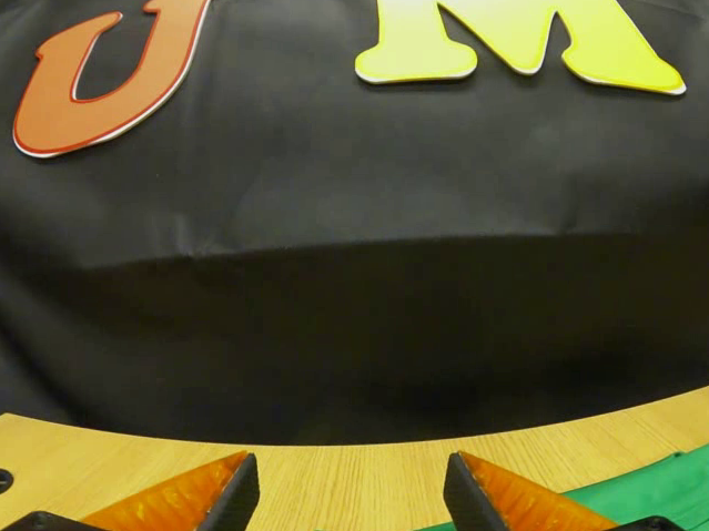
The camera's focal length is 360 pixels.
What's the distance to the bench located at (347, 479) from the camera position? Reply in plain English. Roughly 20.4 cm.
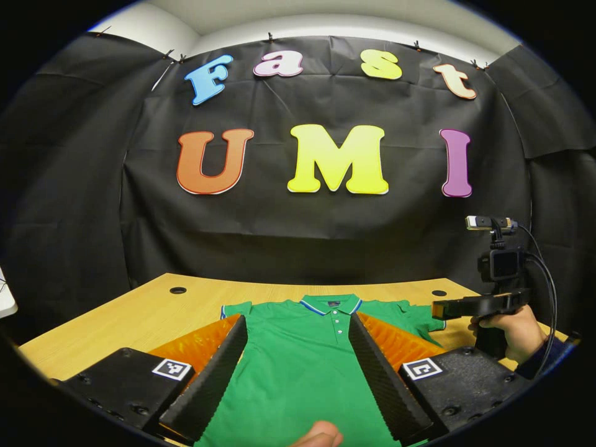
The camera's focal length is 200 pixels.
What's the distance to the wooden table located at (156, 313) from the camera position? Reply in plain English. Roughly 36.7 cm.
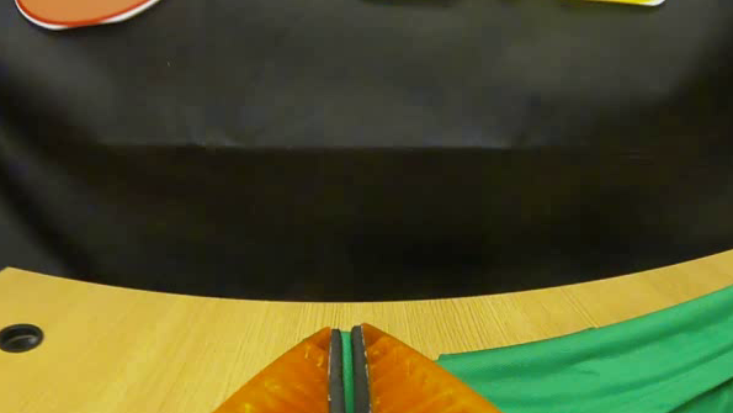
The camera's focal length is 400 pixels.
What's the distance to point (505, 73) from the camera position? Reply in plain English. Roughly 33.9 cm.
